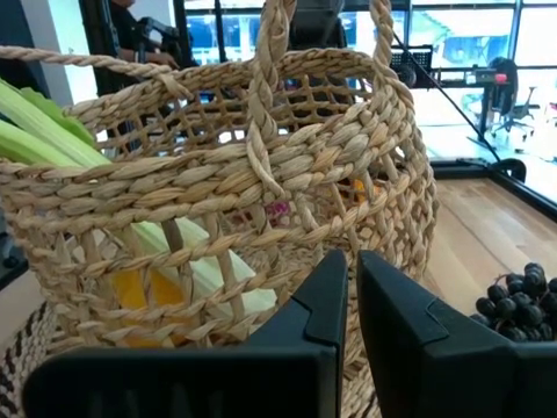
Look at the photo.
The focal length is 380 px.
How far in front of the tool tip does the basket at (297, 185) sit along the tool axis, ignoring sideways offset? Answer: 0.04 meters.
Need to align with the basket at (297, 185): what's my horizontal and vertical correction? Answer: Left: 0.02 meters / up: 0.01 meters.
